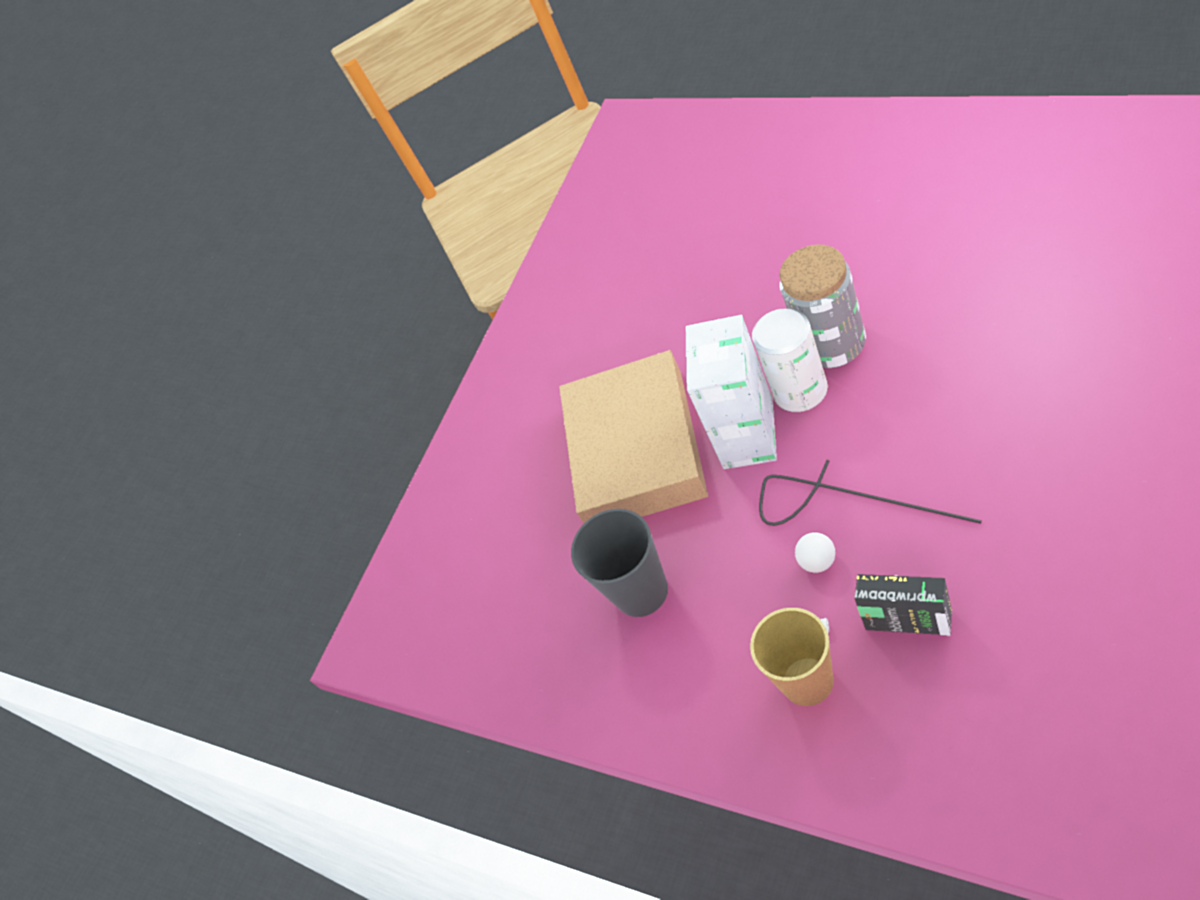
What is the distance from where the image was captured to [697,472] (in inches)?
53.53

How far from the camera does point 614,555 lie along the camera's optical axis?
133.8 cm

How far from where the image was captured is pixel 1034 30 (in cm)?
287.0

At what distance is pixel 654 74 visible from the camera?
3268 millimetres

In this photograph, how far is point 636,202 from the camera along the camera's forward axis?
67.63 inches

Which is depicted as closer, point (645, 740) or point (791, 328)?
point (645, 740)

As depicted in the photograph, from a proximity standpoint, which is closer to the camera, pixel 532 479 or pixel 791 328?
pixel 791 328

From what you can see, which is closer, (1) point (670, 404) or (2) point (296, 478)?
(1) point (670, 404)

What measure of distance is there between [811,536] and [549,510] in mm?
347

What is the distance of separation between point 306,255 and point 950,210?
2.244m

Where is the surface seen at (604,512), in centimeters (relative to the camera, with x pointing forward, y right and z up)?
(129.1, 0.5, -6.9)

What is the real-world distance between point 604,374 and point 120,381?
226.1 cm

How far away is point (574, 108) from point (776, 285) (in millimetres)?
1169

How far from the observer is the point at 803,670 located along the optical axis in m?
1.227

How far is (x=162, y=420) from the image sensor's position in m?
3.145

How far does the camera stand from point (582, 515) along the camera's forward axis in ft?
4.556

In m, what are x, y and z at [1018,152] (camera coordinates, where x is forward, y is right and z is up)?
(1.528, 0.544, 0.386)
